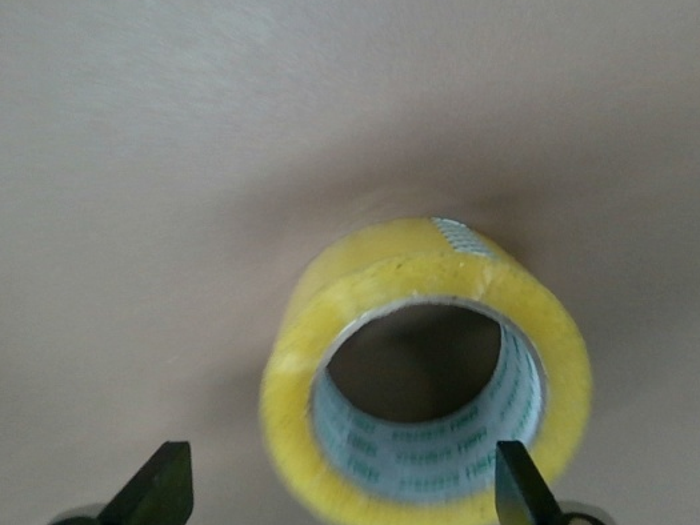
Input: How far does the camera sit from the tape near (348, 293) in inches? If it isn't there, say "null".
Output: 5.8
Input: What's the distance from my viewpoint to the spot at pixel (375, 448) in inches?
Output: 8.0
